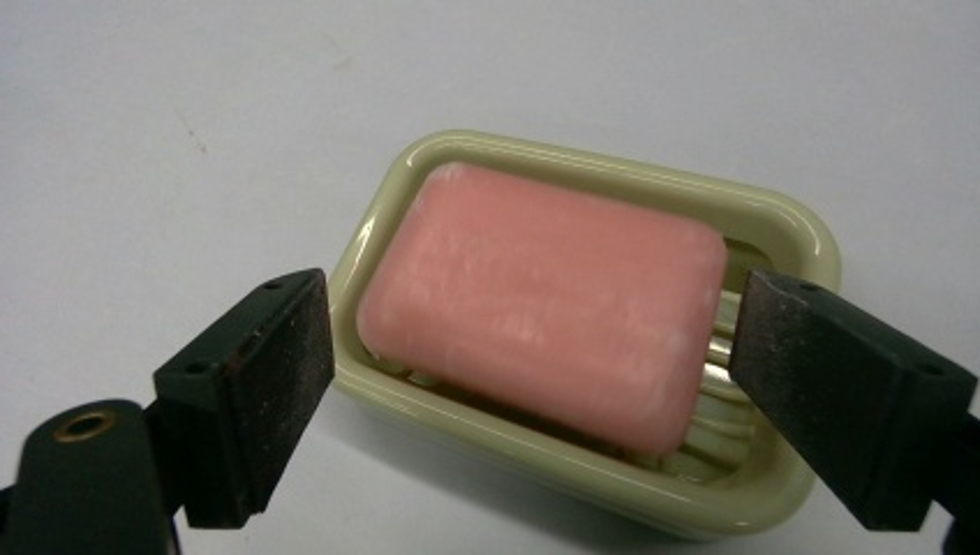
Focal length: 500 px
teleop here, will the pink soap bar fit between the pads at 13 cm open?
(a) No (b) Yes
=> b
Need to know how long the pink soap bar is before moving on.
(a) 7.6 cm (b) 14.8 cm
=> a
